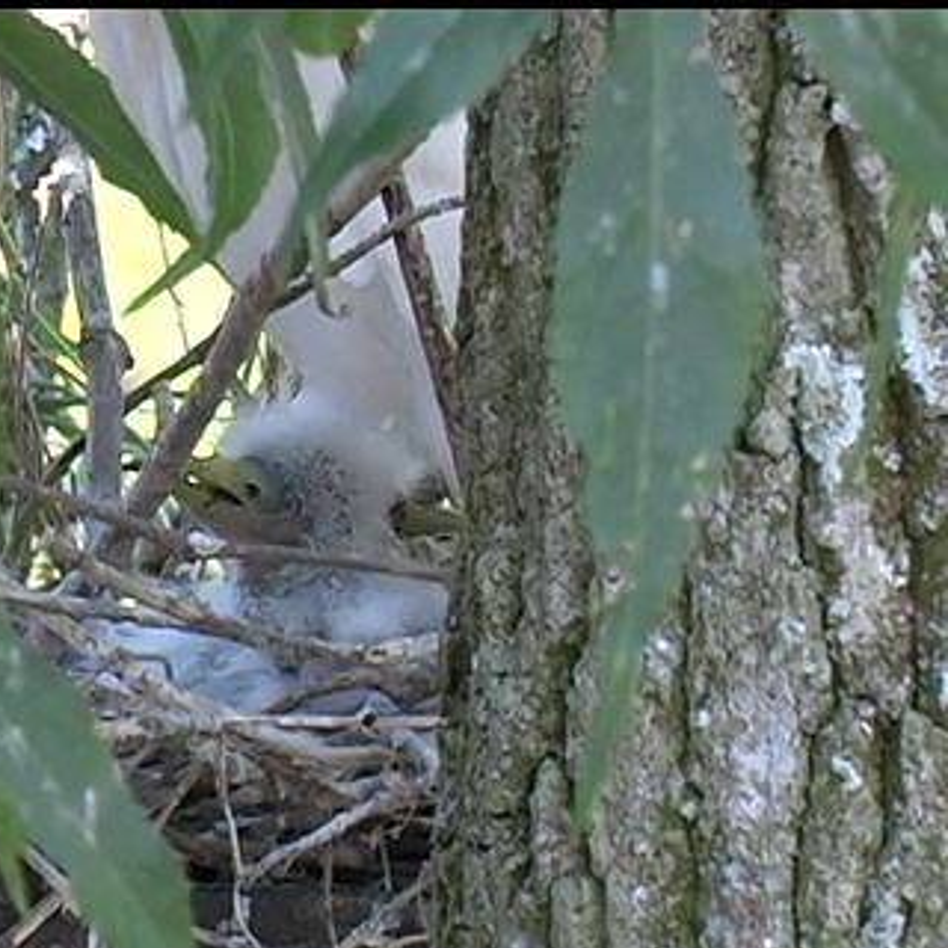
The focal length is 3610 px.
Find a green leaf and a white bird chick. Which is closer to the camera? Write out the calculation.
Green leaf: pixel (19, 739), depth ≈ 59.1 cm
White bird chick: pixel (318, 513), depth ≈ 125.7 cm
Depths: 59.1 < 125.7
Closer to the camera: green leaf
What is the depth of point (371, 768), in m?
1.04
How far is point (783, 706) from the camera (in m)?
0.76
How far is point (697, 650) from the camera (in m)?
0.76
